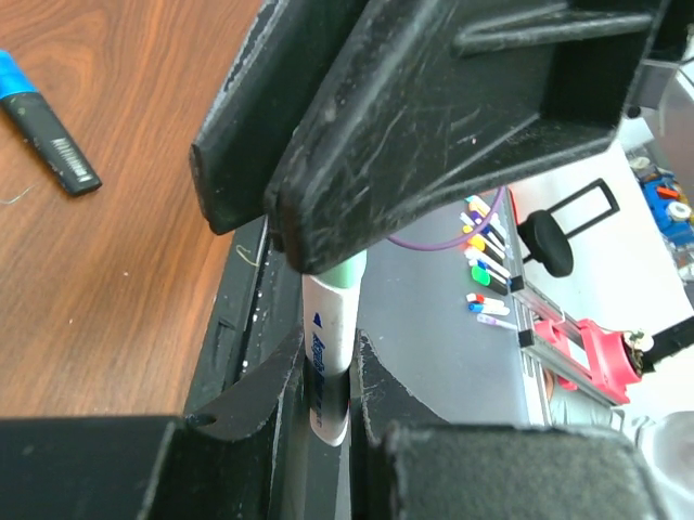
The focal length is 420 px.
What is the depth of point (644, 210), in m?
2.228
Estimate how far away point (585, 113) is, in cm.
8.7
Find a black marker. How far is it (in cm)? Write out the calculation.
Pixel: (25, 105)
Endpoints: (25, 137), (55, 114)
Size in the image = √((55 − 25)² + (137 − 114)²) = 38 px
Physical size ≈ 2.5 cm
Depth = focal length × physical size ÷ size in the image = 420 × 2.5 ÷ 38 = 27.6 cm
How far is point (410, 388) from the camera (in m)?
0.479
